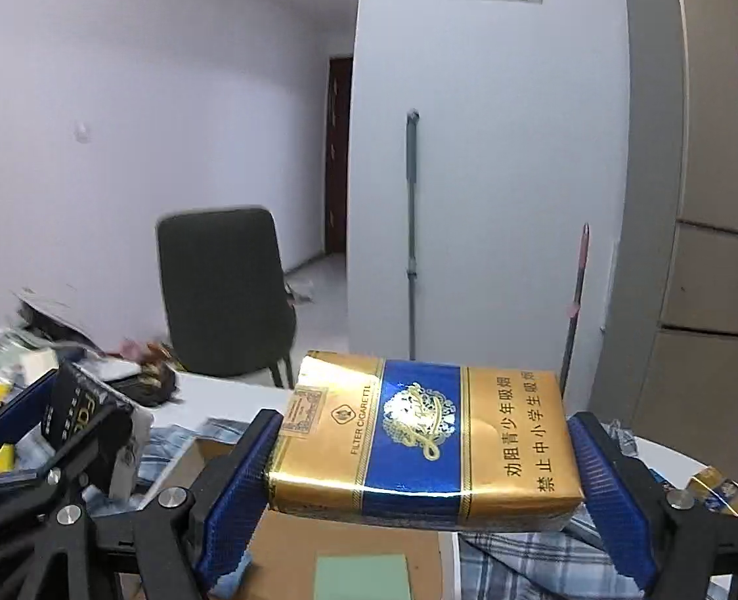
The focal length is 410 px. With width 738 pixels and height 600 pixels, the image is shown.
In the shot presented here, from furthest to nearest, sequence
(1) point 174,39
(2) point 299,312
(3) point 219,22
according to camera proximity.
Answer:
1. (2) point 299,312
2. (3) point 219,22
3. (1) point 174,39

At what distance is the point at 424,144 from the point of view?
50.49 inches

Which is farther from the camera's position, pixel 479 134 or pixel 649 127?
pixel 479 134

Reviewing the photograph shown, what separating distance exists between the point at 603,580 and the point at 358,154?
1.378 meters

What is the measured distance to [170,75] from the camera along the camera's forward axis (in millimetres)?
1875

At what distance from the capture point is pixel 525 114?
1145mm

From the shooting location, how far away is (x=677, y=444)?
2.662 feet

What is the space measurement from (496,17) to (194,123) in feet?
6.218

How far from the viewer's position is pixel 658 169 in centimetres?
79.8

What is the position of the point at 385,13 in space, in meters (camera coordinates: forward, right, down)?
(1.171, 0.022, -1.016)

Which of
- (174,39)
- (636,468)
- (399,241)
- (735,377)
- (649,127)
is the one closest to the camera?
(636,468)

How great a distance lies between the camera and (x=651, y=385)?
2.645ft

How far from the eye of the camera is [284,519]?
1.008 ft

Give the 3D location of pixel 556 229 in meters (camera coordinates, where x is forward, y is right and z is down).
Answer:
(1.225, 0.618, -0.239)

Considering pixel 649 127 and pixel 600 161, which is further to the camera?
pixel 600 161

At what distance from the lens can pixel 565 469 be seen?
0.298 feet

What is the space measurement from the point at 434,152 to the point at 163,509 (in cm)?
134.9

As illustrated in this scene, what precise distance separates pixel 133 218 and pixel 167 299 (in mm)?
1110

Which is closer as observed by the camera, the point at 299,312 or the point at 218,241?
the point at 218,241

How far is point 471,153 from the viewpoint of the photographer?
4.077ft

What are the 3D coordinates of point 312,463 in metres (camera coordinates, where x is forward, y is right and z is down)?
(0.099, -0.015, 0.042)

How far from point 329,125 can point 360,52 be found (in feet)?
9.591

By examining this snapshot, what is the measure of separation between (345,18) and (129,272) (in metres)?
3.015
